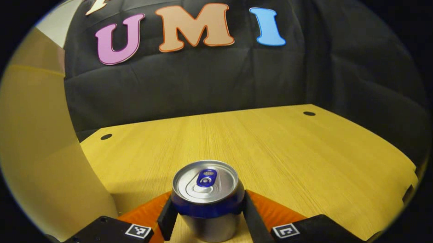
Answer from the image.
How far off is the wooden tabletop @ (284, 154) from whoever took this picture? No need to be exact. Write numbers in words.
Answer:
Two hundred eighty-nine millimetres
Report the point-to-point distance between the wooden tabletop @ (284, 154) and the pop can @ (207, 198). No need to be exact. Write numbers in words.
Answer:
Two hundred fifty-one millimetres
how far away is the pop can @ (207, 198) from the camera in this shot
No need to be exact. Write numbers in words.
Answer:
Ninety-five millimetres
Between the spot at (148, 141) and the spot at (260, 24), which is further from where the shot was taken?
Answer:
The spot at (260, 24)
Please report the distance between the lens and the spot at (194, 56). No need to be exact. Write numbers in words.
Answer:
Five hundred fifty-eight millimetres
